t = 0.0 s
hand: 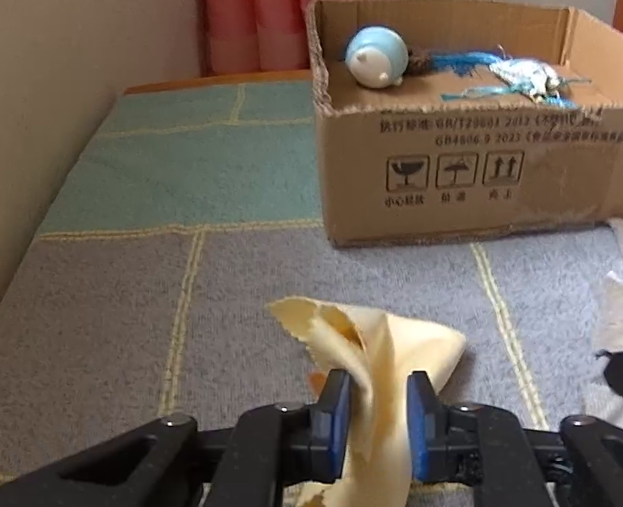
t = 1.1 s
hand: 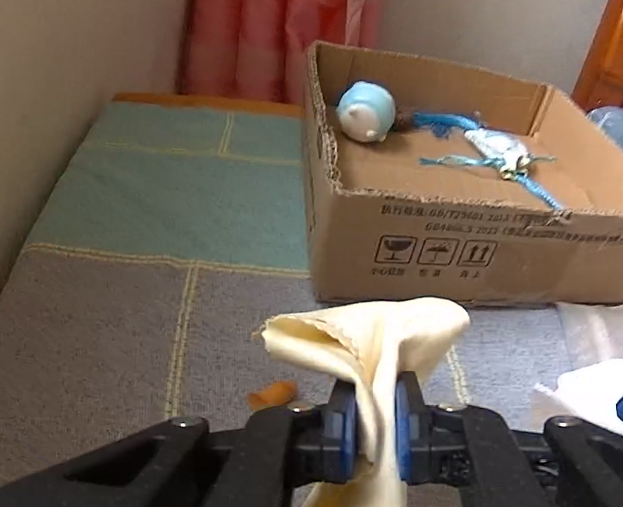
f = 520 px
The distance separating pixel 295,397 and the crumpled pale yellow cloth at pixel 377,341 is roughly 10.8 cm.
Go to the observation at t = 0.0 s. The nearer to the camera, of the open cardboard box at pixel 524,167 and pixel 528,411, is pixel 528,411.
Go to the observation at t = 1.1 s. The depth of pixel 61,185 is 34.1 cm.
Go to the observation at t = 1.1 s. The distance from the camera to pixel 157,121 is 42.6 cm.
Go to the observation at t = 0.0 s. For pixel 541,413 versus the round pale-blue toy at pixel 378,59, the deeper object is the round pale-blue toy at pixel 378,59.
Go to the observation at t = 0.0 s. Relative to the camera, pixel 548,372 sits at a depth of 19.8 cm.
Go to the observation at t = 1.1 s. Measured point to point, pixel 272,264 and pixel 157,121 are 19.8 cm apart.
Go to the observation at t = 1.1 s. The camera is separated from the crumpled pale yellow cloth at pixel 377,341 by 14.9 cm.
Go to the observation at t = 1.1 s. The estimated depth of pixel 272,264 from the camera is 31.3 cm.
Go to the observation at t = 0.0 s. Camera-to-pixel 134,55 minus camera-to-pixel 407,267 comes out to 24.5 cm.
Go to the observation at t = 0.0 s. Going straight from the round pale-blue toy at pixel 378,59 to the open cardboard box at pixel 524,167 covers 16.4 cm.
